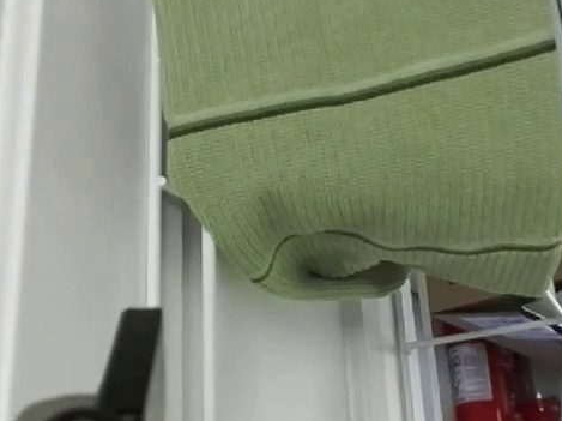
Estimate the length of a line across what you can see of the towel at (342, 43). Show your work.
Physical size: about 15.3 cm
Opposite edges: (160, 60), (553, 24)
Size in the image = sqrt((553 - 160)^2 + (60 - 24)^2) = 395 px
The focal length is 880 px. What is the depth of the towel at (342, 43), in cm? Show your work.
Depth = focal length * physical size / size in the image = 880 * 15.3 / 395 = 34.1 cm
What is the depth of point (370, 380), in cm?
58.1
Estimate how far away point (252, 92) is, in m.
0.352
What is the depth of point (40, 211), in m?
0.320
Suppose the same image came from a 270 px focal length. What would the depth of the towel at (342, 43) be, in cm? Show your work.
Depth = focal length * physical size / size in the image = 270 * 15.3 / 395 = 10.5 cm
